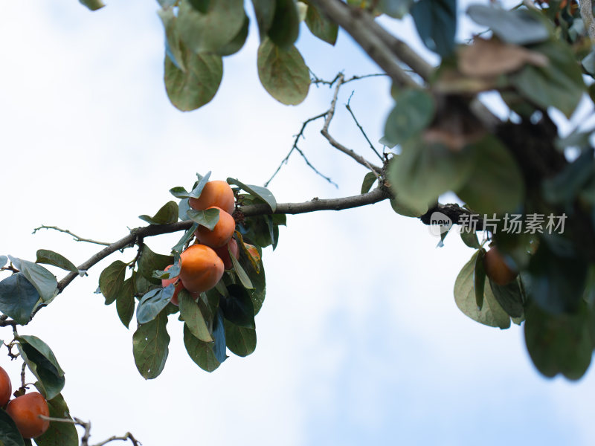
Depth of pixel (570, 91) from the viewer?
Answer:
About 0.813 m.
How far does the camera sit from the cluster of persimmons @ (207, 243)?
Answer:
About 1.315 m.
Can you tell how far pixel (503, 197) is from the camera?
Answer:
About 0.779 m.
How far is the thick branch @ (245, 212) from where the picture was taken?
Answer:
About 1.423 m.
